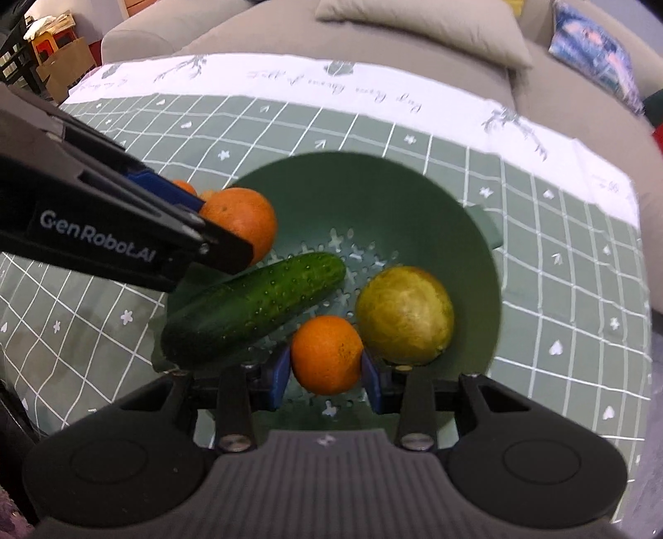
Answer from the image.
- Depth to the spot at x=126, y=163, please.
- I'd estimate 119 millimeters.
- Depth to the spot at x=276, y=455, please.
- I'd estimate 50 millimeters.
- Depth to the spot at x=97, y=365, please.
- I'd estimate 214 millimeters.
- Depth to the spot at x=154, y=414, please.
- I'd estimate 61 millimeters.
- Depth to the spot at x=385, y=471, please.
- I'd estimate 46 millimeters.
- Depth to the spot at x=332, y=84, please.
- I'd estimate 376 millimeters.
